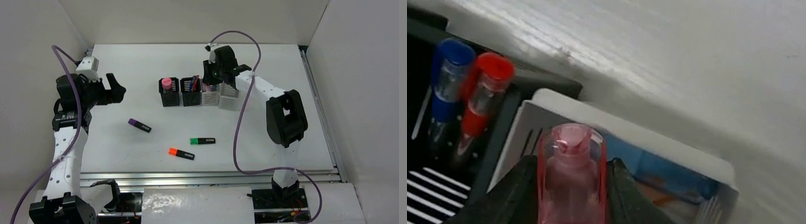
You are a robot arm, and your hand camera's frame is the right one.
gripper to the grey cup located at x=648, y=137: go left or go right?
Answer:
From what I can see, right.
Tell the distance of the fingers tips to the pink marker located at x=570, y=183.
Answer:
0.5 in in a straight line.
